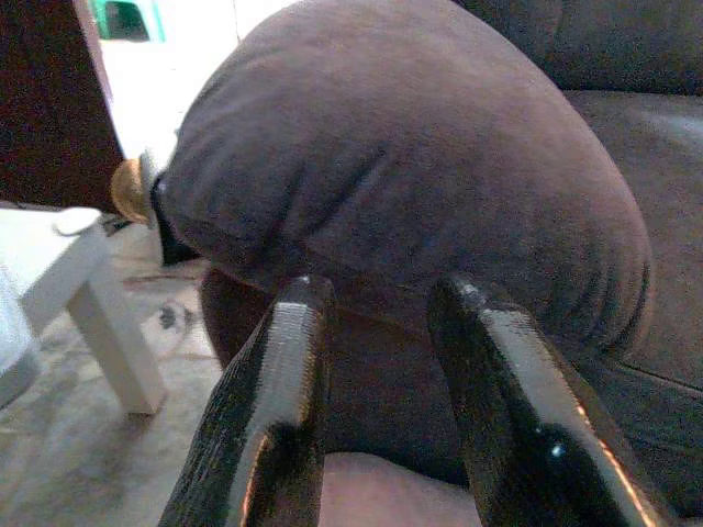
What's the distance to the spot at pixel (68, 57) from the camera position?
1. 34.3 inches
2. 23.1 inches
3. 15.5 inches
1

What's the distance to the small white table at (66, 286) from the camera position?
1. 29.6 inches
2. 18.5 inches
2

What's the distance to the spot at pixel (142, 226) from the camera position?
1. 20.1 inches
2. 41.7 inches
2

What's the distance to the spot at pixel (261, 250) from the camera position?
1. 78.6 inches
2. 36.1 inches
3. 16.5 inches
4. 7.6 inches
4

